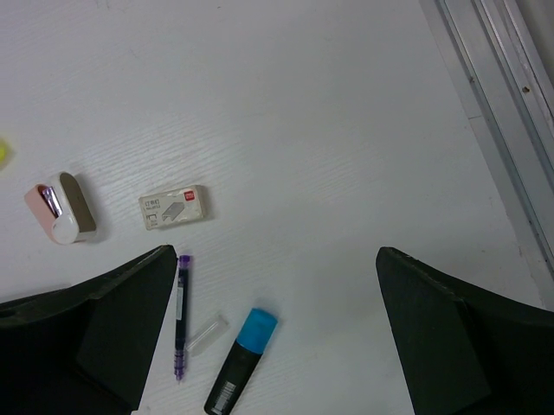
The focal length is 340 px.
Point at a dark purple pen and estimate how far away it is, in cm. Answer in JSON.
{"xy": [183, 259], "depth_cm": 30.9}
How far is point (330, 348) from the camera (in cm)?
30.4
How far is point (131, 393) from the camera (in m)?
0.107
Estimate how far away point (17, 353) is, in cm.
6.1
